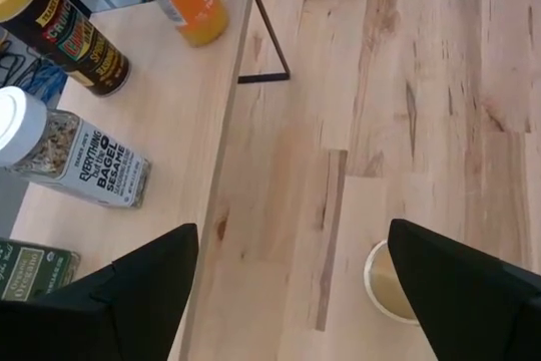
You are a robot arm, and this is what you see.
Prompt: Hey, could you tell me where the white lid sits relative to the gripper camera? Give me x, y, z in inches, with the axes defined as x right, y up, z forward.
Response: (-5.4, 1.3, 6.7)

Prompt: hey, could you tell me where the white-lidded jar is compared to the gripper's fingertips? i'd like x, y, z in inches, with the camera's axes being x right, y up, z forward.
Response: (-5.3, 1.7, 2.5)

